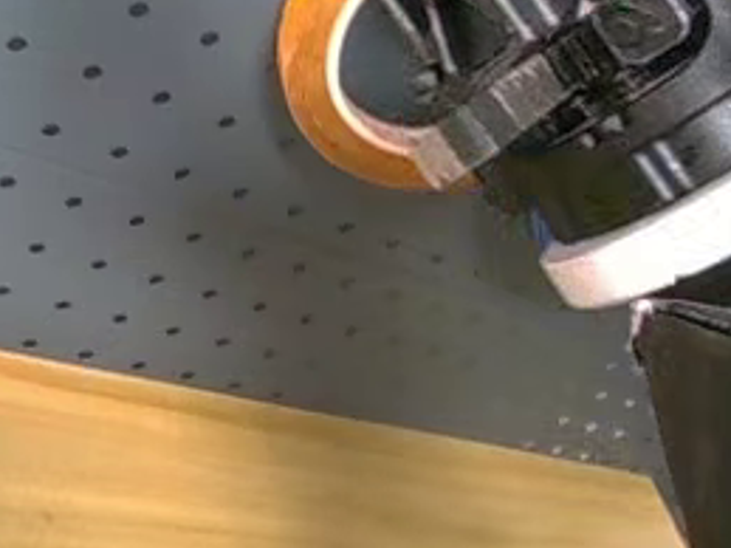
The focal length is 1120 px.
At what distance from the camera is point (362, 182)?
0.366 metres

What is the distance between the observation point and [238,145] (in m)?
0.336

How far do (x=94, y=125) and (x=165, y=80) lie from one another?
25 mm

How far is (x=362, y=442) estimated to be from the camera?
48.9 centimetres

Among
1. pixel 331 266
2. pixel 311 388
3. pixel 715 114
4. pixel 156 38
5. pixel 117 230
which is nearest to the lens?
pixel 715 114

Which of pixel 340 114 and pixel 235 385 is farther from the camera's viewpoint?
pixel 235 385

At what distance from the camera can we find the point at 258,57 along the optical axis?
0.309 metres

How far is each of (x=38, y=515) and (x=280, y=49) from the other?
0.565 ft

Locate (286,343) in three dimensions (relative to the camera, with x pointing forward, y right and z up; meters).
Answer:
(0.434, -0.031, -0.027)

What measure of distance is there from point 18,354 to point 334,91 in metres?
0.164

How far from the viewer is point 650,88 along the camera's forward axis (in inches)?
6.47

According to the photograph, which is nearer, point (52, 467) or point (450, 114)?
point (450, 114)

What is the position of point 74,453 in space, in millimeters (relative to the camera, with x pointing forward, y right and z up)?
(382, -102, -63)

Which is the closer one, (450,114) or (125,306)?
(450,114)

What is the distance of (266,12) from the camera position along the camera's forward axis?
29.7cm

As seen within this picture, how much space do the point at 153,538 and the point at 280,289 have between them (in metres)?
0.098

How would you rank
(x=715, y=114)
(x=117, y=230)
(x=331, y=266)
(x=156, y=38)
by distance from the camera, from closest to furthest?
1. (x=715, y=114)
2. (x=156, y=38)
3. (x=117, y=230)
4. (x=331, y=266)

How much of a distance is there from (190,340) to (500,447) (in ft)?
0.644

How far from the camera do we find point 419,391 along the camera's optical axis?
0.489 metres

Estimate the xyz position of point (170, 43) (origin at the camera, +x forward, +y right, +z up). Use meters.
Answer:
(0.296, -0.053, 0.062)

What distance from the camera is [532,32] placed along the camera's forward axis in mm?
161

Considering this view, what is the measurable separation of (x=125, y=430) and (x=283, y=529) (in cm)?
7.2

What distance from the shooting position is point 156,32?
0.292 m
